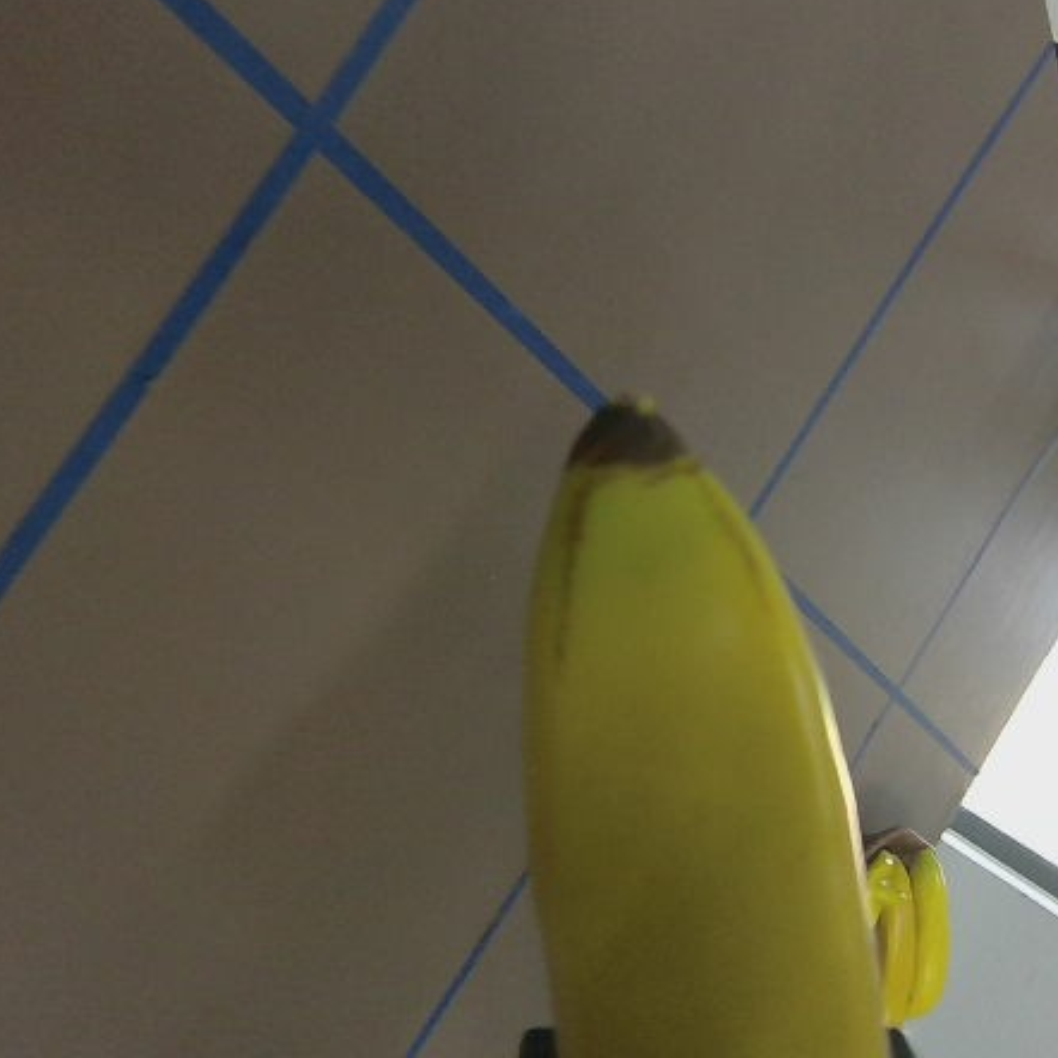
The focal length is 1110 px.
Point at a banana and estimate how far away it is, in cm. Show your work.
Position in the image: (697, 877)
Edges: (528, 760), (831, 718)
Apparent size = √((831 - 528)² + (760 - 718)²) = 306 px
Actual size ≈ 3.5 cm
Distance from the camera = focal length · actual size / apparent size = 1110 · 3.5 / 306 = 12.7 cm
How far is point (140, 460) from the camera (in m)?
0.383
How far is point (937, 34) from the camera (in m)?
0.637
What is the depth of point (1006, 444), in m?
0.971
